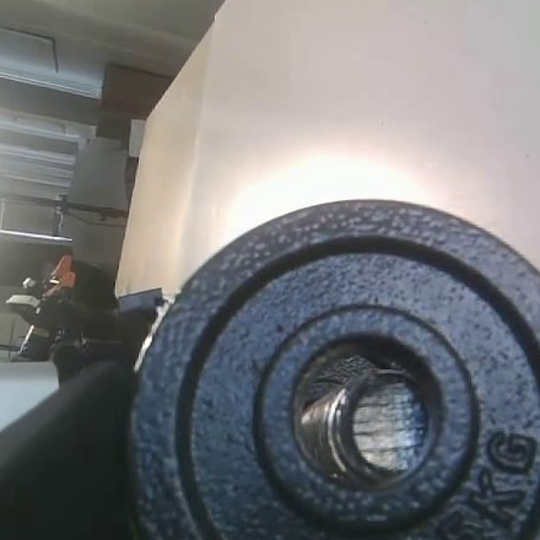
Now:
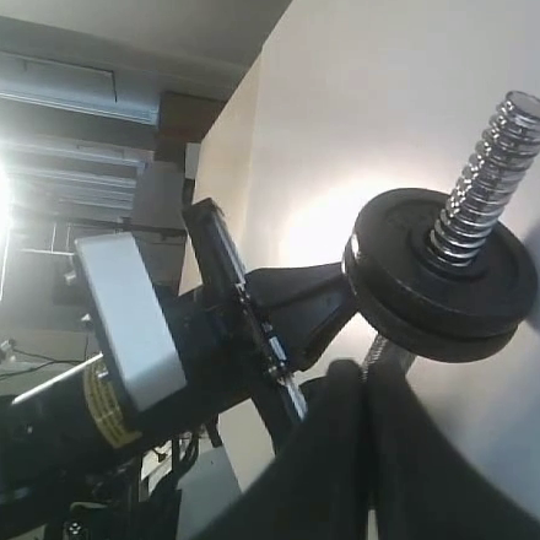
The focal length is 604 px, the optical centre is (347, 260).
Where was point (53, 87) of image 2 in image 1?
out of view
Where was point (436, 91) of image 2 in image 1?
[402, 67]
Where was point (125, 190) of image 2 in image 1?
[64, 167]
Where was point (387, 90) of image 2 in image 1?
[347, 65]
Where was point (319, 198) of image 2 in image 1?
[269, 182]
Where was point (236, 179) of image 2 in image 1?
[181, 159]
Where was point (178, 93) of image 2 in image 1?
[124, 67]
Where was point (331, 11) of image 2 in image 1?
out of view
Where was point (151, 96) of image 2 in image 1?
[95, 68]
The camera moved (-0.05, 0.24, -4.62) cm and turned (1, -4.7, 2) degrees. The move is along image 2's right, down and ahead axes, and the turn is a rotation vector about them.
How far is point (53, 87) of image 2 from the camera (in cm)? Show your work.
In image 1: out of view, so can't triangulate
Estimated depth ≈ 275.8 cm
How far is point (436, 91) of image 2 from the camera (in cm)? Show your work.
In image 1: (402, 67)
Lens distortion: small
Corrected for the turn = (402, 67) rotated by (-1, 4.7, -2) degrees = (445, 74)
Shift in y = 74 - 91 = -17 px
Pixels from centre = 74 - 260 = -186 px
Depth = (focal length * move down - pixels from centre * move ahead) / shift = (604 * 0.24 - (-186) * (-4.62)) / (-17) = (144.96 - 859.32) / (-17) = -714.36 / (-17) = 42.0 cm
